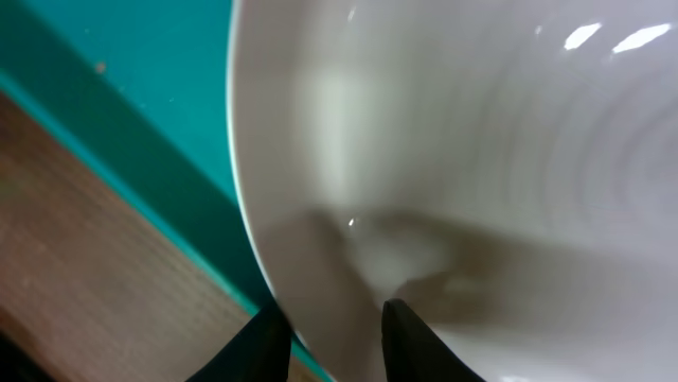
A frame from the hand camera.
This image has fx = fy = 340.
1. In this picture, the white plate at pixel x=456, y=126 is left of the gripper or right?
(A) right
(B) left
A
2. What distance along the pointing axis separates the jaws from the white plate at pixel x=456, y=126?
0.7 cm
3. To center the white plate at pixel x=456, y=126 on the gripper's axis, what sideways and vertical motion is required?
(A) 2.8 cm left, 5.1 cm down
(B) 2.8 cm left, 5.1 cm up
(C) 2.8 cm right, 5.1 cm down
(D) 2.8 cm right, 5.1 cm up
D
